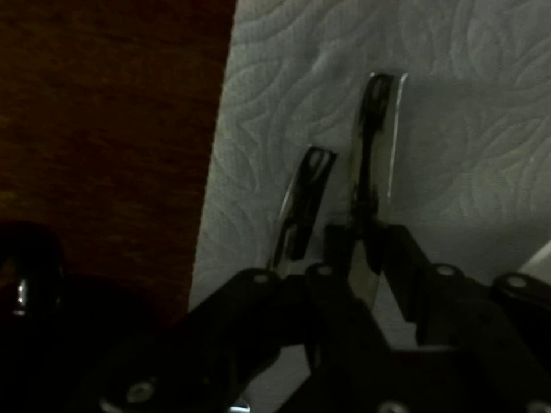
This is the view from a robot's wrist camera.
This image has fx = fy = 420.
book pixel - No book in this image.
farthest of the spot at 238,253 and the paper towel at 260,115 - The spot at 238,253.
